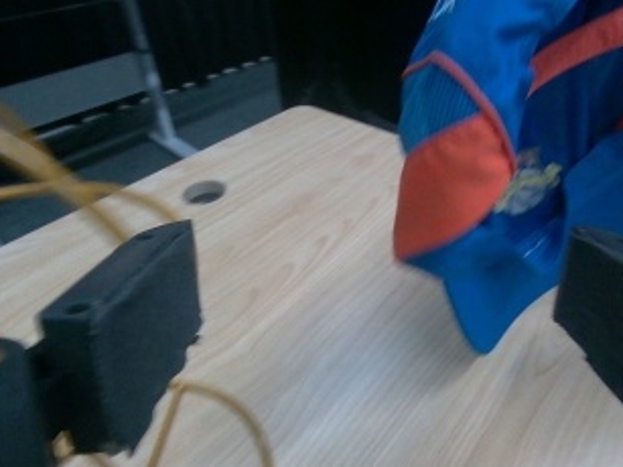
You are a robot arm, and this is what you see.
how far past the cap at <557, 141> is pixel <23, 206>, depth-wise
Answer in a sentence.
Pixel <23, 206> sits deeper in the scene than the cap at <557, 141>, by 56.1 inches.
For my depth test, please say which of pixel <534, 352> and pixel <21, 305> is the farther object. Answer in a sentence.
Between pixel <21, 305> and pixel <534, 352>, the one that lies farther from the camera is pixel <21, 305>.
Tell me the distance from the viewpoint to pixel <569, 396>. Answer in a sentence.
The camera is separated from pixel <569, 396> by 11.5 inches.
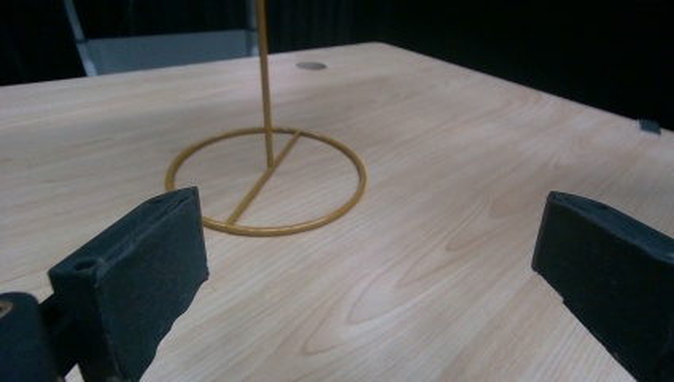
how far past pixel <611, 260> is pixel <336, 234>, depth-wise
Answer in a sentence.
Pixel <336, 234> sits deeper in the scene than pixel <611, 260>, by 6.4 inches.
For my depth test, please say which of the small round disc at <310, 66> and pixel <162, 247> is the farther object. Answer in a sentence.
Between pixel <162, 247> and the small round disc at <310, 66>, the one that lies farther from the camera is the small round disc at <310, 66>.
Tell me the distance from the viewpoint to pixel <615, 228>. Answer in a sentence.
The camera is separated from pixel <615, 228> by 2.8 inches.
